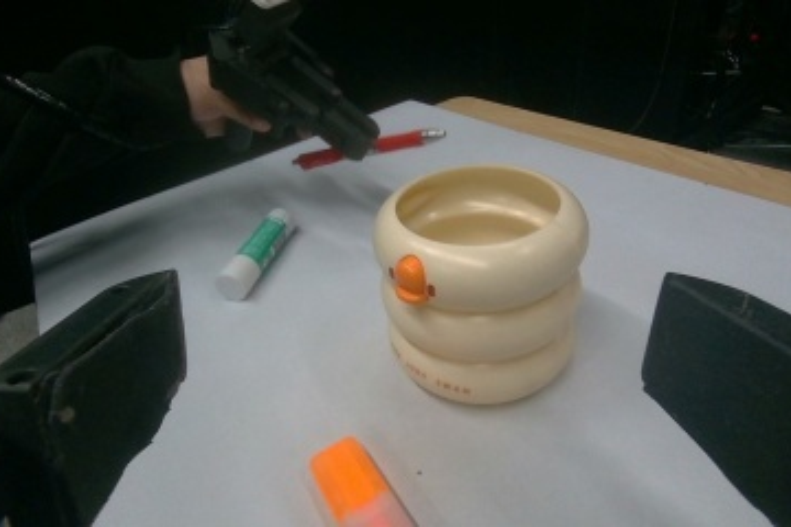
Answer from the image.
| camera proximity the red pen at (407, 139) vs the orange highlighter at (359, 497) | orange highlighter |
